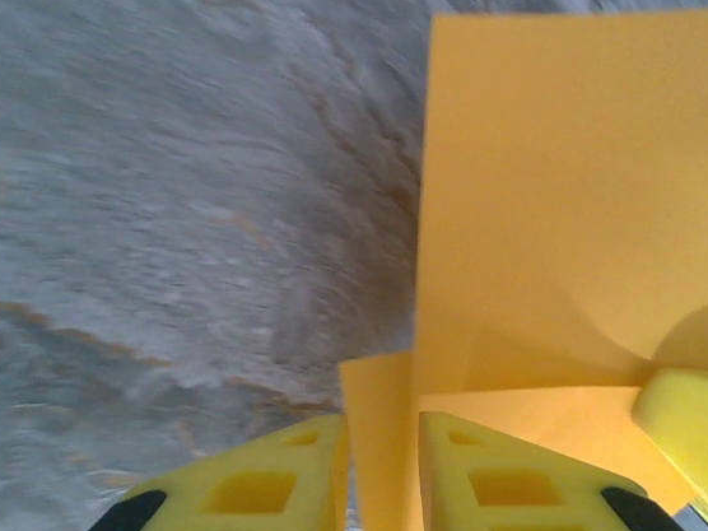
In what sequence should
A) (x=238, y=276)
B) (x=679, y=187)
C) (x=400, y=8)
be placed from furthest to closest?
(x=400, y=8) > (x=238, y=276) > (x=679, y=187)

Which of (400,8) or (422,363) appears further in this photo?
(400,8)

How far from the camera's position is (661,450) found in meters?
0.110

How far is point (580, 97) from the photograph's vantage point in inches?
5.14

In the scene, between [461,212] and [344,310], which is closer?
[461,212]

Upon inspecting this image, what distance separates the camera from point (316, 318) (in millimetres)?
179

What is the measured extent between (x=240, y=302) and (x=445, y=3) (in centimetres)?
14.4

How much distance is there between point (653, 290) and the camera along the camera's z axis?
116 mm

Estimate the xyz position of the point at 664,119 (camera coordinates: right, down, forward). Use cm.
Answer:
(8.2, -3.9, 12.7)

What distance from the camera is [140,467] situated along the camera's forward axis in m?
0.154

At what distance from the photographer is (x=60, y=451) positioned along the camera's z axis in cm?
14.4

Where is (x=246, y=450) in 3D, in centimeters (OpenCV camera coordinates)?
(-1.6, 2.8, 7.6)

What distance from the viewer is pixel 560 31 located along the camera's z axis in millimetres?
135

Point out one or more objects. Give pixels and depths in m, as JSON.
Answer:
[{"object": "paper", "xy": [572, 190], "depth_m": 0.124}]

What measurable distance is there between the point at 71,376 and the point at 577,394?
0.444ft

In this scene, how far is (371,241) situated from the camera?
0.188 meters

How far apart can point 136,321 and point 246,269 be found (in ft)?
0.119

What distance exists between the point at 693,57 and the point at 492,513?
0.136 m
